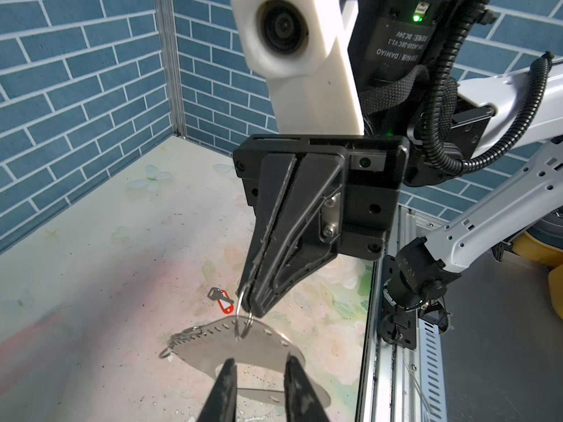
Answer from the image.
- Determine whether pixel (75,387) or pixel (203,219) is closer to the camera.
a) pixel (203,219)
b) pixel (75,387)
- b
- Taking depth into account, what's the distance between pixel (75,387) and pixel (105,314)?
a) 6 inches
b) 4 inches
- b
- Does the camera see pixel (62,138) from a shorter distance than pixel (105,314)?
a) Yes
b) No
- b
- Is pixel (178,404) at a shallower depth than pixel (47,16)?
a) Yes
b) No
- a
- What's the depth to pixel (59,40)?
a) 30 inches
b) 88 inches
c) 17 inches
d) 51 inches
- c
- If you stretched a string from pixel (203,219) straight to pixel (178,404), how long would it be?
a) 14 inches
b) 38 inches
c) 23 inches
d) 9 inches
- a
